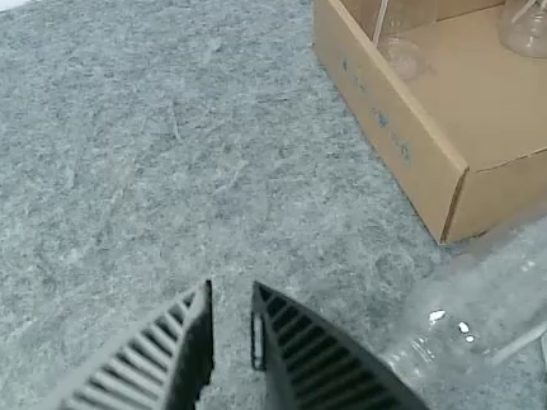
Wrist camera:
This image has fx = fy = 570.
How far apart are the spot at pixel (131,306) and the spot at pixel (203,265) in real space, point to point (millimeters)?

Around 38mm

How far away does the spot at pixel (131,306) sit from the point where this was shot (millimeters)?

Around 262mm

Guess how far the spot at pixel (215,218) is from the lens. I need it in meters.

Around 0.294m

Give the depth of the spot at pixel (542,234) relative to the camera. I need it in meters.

Around 0.236m

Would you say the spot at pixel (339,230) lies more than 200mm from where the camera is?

Yes

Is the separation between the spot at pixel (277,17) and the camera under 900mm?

Yes

